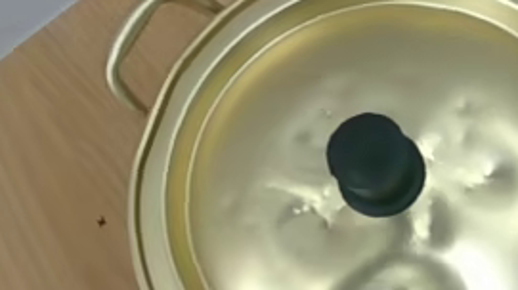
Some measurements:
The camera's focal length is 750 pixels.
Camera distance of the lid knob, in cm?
21.1
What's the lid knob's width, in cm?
2.4
